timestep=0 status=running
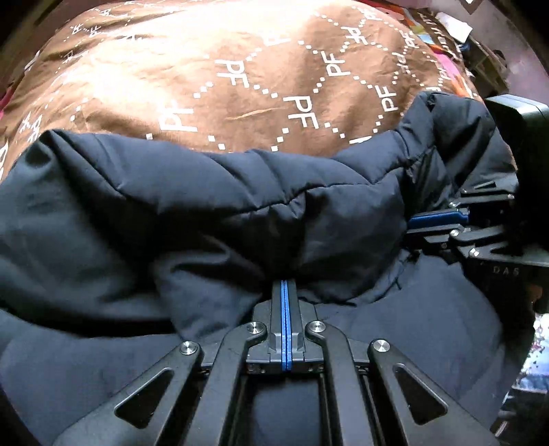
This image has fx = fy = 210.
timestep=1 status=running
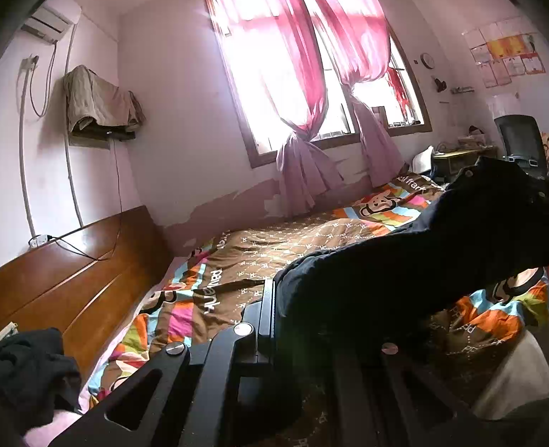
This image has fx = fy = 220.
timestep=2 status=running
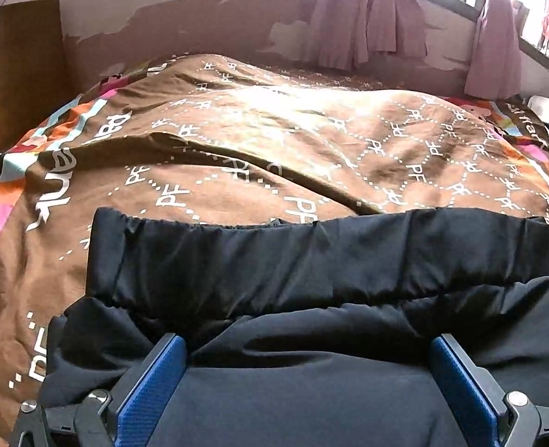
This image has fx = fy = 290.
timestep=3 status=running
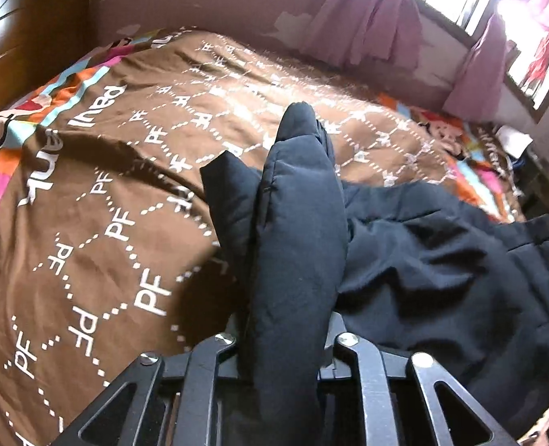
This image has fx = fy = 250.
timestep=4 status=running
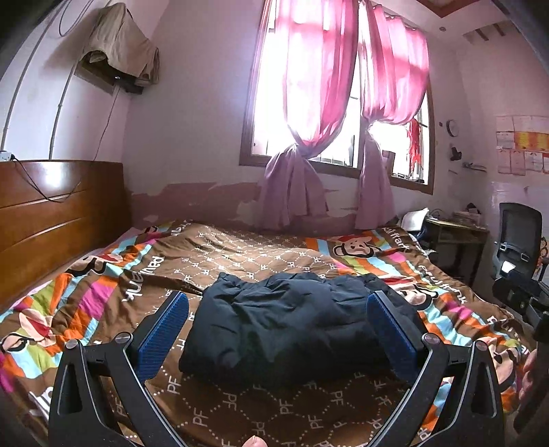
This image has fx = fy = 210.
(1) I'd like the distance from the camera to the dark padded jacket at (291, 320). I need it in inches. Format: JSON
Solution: {"value_in": 14.3}
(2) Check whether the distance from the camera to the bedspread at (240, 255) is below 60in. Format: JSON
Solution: {"value": true}
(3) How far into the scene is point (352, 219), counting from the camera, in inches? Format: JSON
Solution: {"value_in": 59.8}
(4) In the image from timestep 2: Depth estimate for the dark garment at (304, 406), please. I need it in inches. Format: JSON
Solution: {"value_in": 3.6}
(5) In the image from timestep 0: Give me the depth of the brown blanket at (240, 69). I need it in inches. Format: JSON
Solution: {"value_in": 5.2}
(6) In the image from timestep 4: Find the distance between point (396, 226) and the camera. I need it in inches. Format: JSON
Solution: {"value_in": 53.7}
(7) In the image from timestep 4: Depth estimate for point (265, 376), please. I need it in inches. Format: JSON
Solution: {"value_in": 11.5}
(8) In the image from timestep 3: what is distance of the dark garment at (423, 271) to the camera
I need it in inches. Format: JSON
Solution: {"value_in": 5.1}
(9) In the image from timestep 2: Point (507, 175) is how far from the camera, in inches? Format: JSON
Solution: {"value_in": 13.3}
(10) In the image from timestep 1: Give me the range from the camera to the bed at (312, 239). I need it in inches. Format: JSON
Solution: {"value_in": 39.1}
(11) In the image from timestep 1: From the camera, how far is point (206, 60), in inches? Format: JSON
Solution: {"value_in": 51.1}
